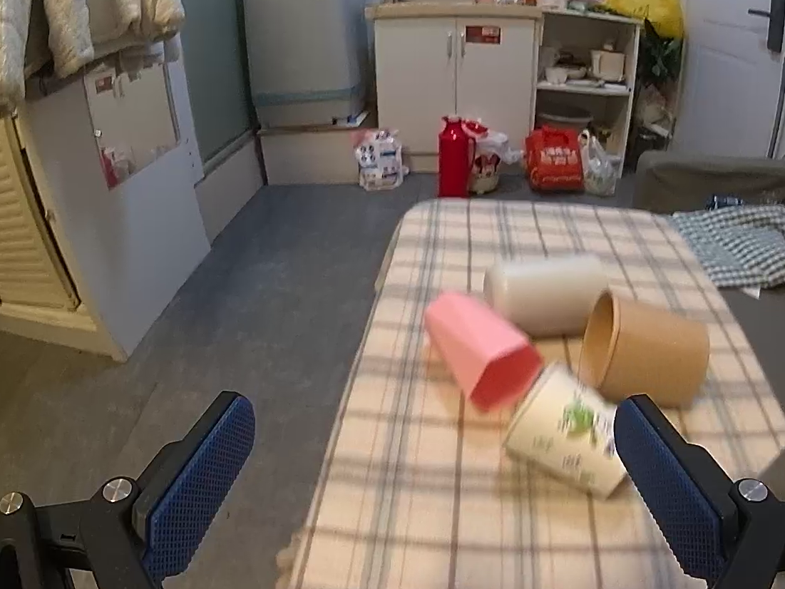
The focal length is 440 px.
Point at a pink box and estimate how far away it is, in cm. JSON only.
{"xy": [494, 364], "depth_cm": 30.3}
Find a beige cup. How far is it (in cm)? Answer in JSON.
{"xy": [645, 349], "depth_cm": 28.8}
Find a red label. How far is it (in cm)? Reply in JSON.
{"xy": [475, 33], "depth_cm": 166.6}
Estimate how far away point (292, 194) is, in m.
1.901
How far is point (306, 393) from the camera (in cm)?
98.1
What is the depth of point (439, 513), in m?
0.262
